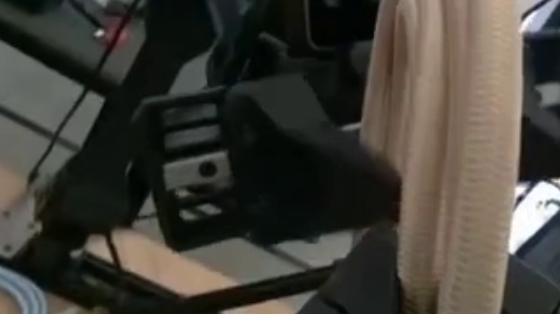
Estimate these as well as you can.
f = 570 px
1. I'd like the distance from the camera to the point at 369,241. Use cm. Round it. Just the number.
10
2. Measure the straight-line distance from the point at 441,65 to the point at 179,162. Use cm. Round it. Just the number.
14
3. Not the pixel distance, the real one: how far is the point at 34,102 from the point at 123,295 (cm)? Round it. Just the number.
232
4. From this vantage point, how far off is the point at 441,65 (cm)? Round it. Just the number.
8
